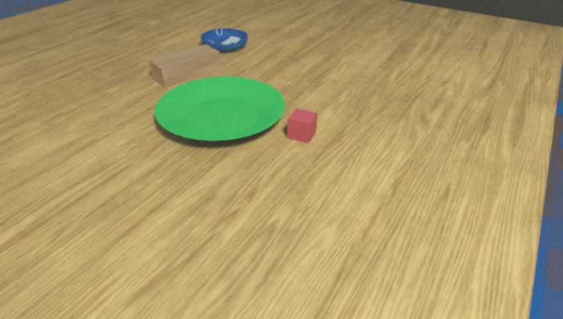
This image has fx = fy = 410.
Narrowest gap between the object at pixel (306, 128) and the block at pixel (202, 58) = 20.8 centimetres
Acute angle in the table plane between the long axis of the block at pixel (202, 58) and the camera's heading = 49 deg
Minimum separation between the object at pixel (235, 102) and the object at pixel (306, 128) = 1.4 centimetres
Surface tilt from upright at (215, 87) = 64 deg
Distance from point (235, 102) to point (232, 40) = 23.7 centimetres
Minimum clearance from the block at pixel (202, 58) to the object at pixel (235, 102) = 4.3 centimetres
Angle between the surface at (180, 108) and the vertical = 65 deg
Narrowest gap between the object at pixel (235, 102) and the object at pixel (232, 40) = 12.2 centimetres
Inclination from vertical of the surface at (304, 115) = 90 deg
